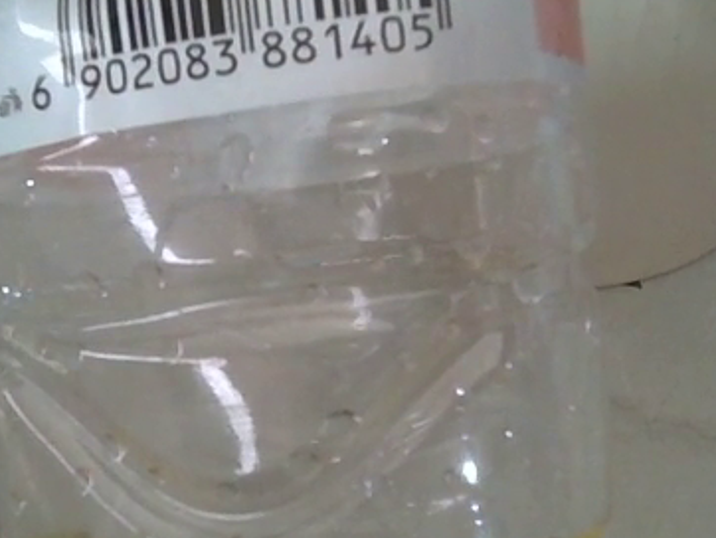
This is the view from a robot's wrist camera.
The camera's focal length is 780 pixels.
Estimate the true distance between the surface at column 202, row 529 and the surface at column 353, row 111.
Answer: ~1.7 in
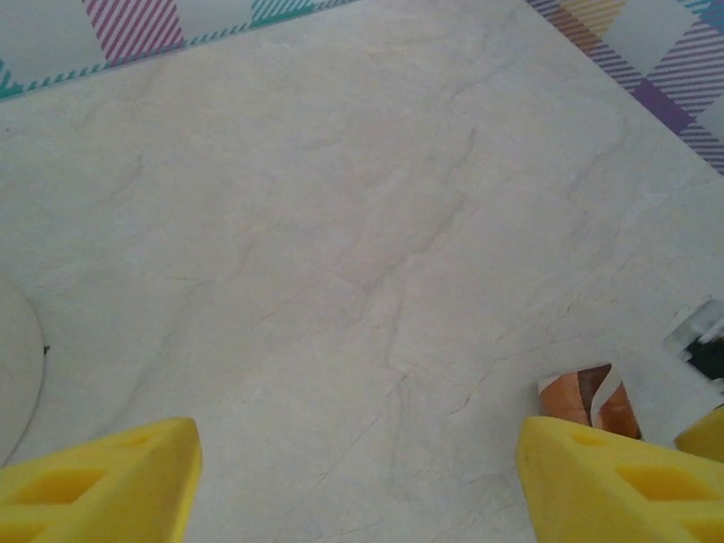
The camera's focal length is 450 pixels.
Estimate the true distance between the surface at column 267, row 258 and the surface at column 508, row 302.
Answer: ~8.7 in
